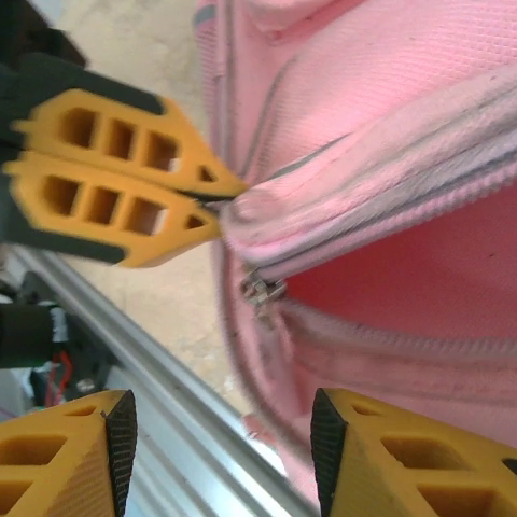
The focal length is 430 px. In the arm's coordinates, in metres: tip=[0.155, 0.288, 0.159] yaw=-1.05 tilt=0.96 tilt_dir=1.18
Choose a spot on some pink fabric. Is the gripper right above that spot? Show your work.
Pink fabric: at (311, 70)
Spot straight below the gripper: (430, 381)
Offset right in the image ~ -0.002 m
Offset up in the image ~ 0.117 m
Image right, in the arm's axes = (cos(yaw), sin(yaw)) = (cos(-1.05), sin(-1.05)) = (0.498, -0.867)
Image up, in the arm's axes = (-sin(yaw), cos(yaw)) = (0.867, 0.498)
Move = offset right * image right + offset up * image up = -0.002 * (0.498, -0.867) + 0.117 * (0.867, 0.498) = (0.100, 0.060) m
New position = tip + move = (0.155, 0.288) + (0.100, 0.060) = (0.255, 0.348) m
Distance to move = sqrt(0.100**2 + 0.060**2) = 0.117 m
Lined up (within 0.02 m)? 0.117 >= 0.02, so no
